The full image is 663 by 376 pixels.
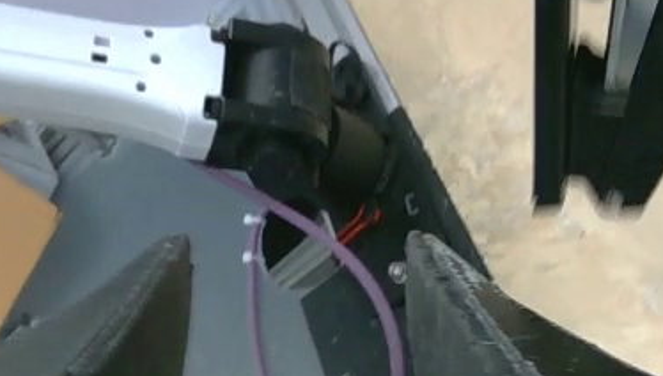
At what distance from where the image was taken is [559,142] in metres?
0.217

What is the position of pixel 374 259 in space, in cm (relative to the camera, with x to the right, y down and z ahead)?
(2.7, 4.6, 50.5)

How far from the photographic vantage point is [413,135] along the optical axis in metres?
0.525

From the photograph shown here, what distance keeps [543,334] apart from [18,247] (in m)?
0.710

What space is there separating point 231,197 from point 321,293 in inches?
5.47

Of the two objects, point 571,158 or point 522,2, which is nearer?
point 571,158

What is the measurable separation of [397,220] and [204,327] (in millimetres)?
190

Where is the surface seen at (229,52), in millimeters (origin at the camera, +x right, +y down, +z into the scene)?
(-58, -77, 432)

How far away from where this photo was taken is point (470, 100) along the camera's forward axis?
50.7cm

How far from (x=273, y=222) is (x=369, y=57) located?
14.4 centimetres

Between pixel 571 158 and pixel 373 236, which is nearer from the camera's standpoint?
pixel 571 158

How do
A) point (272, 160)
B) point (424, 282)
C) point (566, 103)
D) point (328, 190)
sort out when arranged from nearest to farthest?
1. point (424, 282)
2. point (566, 103)
3. point (272, 160)
4. point (328, 190)

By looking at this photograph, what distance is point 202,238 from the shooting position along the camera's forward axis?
25.03 inches

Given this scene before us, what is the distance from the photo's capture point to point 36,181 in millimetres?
800

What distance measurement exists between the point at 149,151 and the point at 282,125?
1.156ft

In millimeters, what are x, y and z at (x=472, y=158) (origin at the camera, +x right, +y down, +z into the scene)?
(88, -19, 491)

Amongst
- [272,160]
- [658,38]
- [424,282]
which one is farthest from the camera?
[272,160]

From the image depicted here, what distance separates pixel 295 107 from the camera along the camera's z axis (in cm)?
42.4

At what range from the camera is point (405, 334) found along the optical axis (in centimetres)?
46.9

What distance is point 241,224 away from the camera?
60.8cm

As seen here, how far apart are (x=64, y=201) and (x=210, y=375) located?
1.107 ft

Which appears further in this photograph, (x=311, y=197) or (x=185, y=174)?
(x=185, y=174)

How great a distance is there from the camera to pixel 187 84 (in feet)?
1.349
